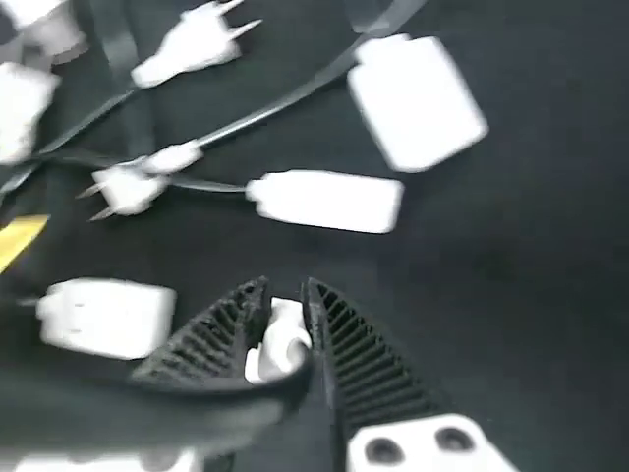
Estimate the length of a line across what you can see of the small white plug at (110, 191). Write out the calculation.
True size: about 4.7 cm
Endpoints: (77, 197), (167, 183)
Size in pixels = sqrt((167 - 77)^2 + (197 - 183)^2) = 91 px
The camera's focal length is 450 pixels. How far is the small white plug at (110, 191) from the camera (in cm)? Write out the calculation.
Distance = focal length * true size / size in pixels = 450 * 4.7 / 91 = 23.2 cm
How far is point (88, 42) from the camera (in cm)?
22.0
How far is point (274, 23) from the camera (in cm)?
21.0
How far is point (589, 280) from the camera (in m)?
0.200
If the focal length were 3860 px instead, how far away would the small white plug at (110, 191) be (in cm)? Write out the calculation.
Distance = focal length * true size / size in pixels = 3860 * 4.7 / 91 = 199.4 cm
